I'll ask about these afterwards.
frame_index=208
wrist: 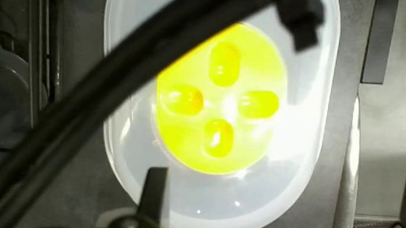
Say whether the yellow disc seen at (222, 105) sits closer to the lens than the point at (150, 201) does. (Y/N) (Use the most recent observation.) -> N
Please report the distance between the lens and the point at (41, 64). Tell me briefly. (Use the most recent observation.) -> That's 334 mm.
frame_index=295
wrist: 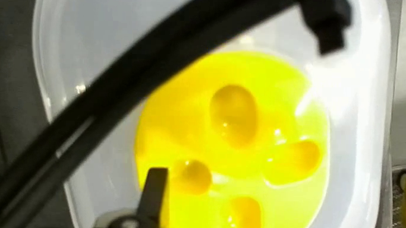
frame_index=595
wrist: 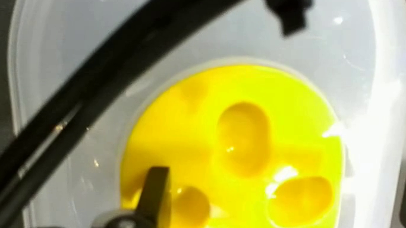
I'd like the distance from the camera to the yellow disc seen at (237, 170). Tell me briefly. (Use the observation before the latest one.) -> Roughly 194 mm from the viewpoint.
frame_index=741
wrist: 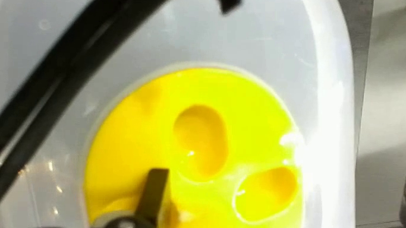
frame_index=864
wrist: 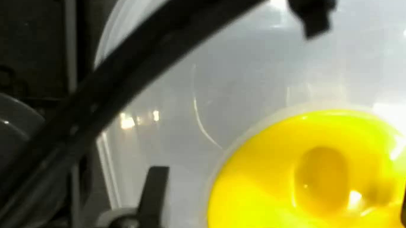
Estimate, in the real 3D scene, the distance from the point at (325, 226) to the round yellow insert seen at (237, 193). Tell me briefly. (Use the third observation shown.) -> Roughly 40 mm.
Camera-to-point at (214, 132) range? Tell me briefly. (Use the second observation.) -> Around 190 mm.
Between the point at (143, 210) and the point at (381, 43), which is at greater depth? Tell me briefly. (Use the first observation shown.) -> The point at (381, 43) is further away.
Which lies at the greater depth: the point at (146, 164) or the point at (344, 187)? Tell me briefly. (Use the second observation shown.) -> The point at (344, 187) is farther.
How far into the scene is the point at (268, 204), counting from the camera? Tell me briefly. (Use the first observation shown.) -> Approximately 368 mm.
